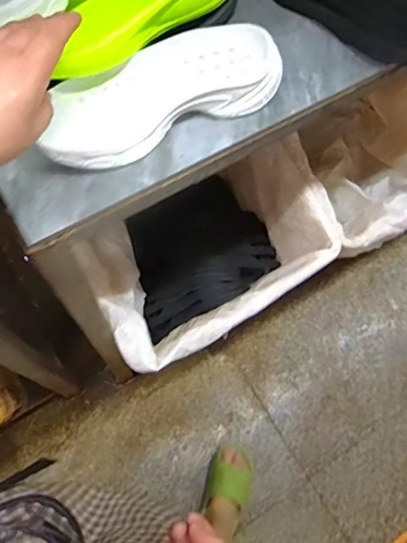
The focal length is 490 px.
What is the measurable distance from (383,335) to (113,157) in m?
1.168

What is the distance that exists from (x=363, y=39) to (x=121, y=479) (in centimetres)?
111.5

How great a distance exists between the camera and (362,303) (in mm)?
1450

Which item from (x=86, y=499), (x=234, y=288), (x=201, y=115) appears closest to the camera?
(x=201, y=115)

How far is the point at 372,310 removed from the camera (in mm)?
1443

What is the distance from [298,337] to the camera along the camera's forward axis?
1385 mm

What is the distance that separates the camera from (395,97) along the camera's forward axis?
4.004 feet

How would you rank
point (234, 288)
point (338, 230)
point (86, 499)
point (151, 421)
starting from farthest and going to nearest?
point (151, 421) > point (234, 288) > point (338, 230) > point (86, 499)

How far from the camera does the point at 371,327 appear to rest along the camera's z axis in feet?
4.666

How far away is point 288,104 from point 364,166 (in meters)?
0.951

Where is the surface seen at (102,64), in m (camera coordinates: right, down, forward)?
(-0.096, -0.198, 0.463)

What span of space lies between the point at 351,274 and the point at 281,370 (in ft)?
1.192

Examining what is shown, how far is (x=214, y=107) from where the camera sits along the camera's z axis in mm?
490

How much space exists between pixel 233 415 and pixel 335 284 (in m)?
0.482

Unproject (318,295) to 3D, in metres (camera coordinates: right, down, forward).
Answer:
(0.339, 0.070, 1.442)

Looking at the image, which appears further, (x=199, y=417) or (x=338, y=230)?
(x=199, y=417)

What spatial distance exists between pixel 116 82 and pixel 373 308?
1.162 m

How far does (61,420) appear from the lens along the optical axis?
1.291 metres

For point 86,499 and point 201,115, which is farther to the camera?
point 86,499

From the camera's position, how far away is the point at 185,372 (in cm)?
134.2

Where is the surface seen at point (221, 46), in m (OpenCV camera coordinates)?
(0.018, -0.232, 0.496)

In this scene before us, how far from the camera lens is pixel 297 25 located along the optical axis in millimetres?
568

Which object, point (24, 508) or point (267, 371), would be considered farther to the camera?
point (267, 371)
